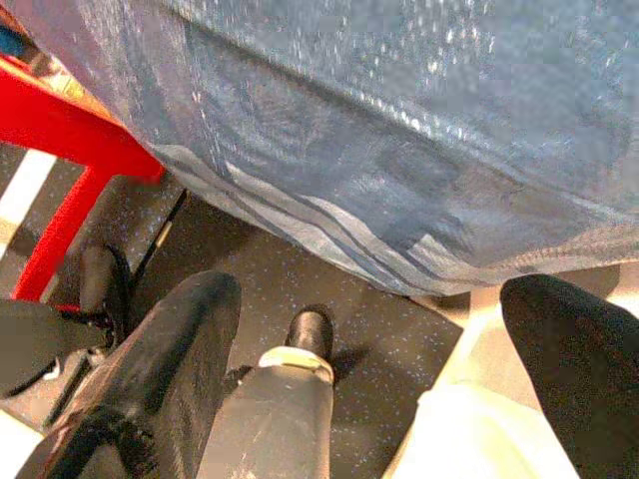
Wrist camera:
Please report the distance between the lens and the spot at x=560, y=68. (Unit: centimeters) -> About 10.1 cm
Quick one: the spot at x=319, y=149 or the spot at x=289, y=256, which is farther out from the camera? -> The spot at x=289, y=256
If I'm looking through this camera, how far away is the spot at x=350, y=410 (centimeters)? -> About 63.9 cm
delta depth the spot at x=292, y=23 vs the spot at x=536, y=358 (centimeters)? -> About 3.1 cm
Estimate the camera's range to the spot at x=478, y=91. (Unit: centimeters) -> About 11.4 cm
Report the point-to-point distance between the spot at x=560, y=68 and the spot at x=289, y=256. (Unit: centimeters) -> About 54.7 cm
